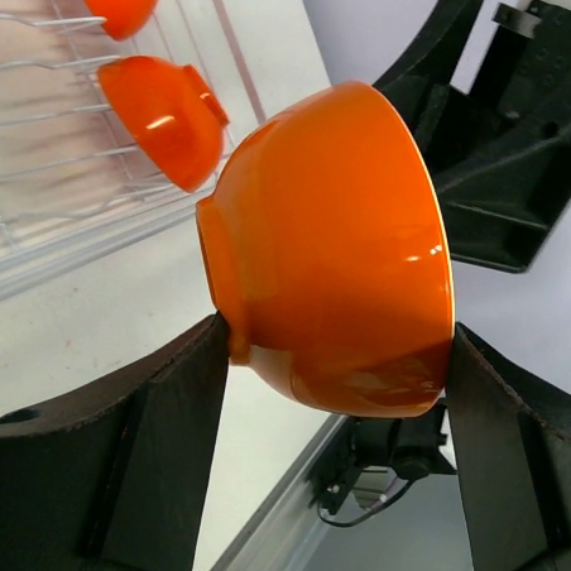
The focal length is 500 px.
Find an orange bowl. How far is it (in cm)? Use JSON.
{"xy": [326, 249], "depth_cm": 12.5}
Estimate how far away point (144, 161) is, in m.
0.445
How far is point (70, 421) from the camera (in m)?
0.071
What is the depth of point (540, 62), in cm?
21.0
